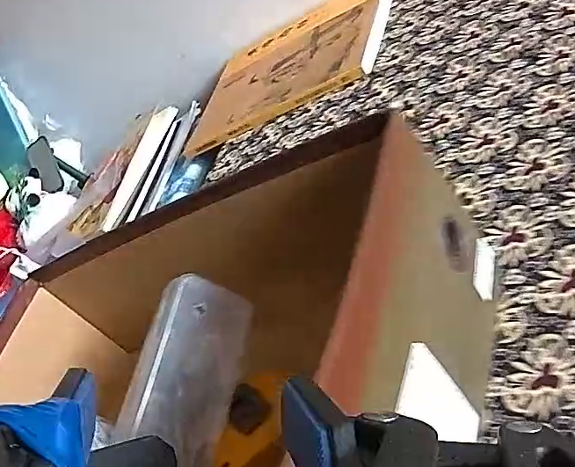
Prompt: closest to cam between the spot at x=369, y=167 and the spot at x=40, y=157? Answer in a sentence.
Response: Looking at the spot at x=369, y=167 and the spot at x=40, y=157, the camera sits closer to the spot at x=369, y=167.

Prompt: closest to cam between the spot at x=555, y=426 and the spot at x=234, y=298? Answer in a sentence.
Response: Looking at the spot at x=555, y=426 and the spot at x=234, y=298, the camera sits closer to the spot at x=555, y=426.

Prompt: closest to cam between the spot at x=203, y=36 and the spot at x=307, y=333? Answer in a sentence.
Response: Looking at the spot at x=203, y=36 and the spot at x=307, y=333, the camera sits closer to the spot at x=307, y=333.

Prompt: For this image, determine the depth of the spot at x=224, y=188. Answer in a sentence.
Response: The distance between the lens and the spot at x=224, y=188 is 342 millimetres.

